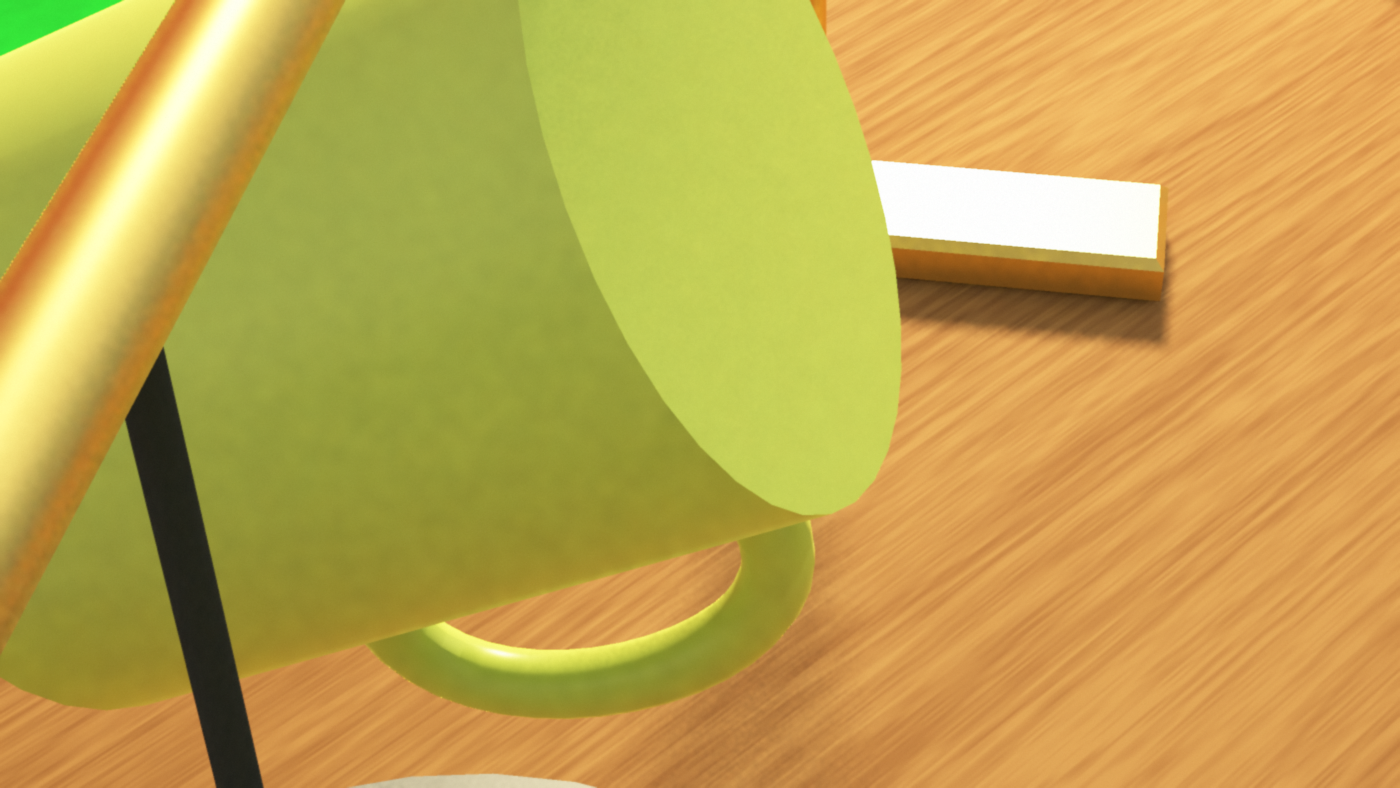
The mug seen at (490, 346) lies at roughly 247 millimetres from the camera.
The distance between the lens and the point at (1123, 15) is 601 millimetres.
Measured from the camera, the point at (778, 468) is 265 millimetres away.
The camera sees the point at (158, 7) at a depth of 278 millimetres.
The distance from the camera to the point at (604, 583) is 458 millimetres.
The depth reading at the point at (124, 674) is 297 millimetres.
